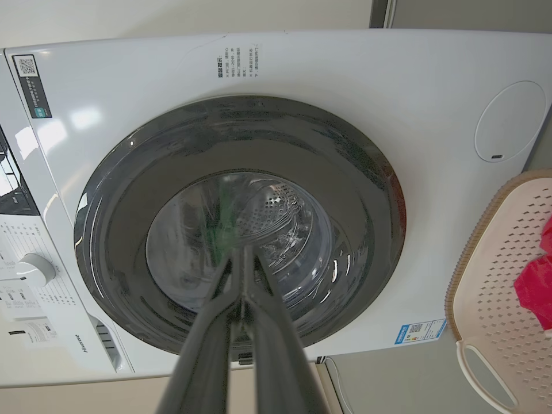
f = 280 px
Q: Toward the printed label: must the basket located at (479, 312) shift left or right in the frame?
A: Left.
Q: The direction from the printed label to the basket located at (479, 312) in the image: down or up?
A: Down.
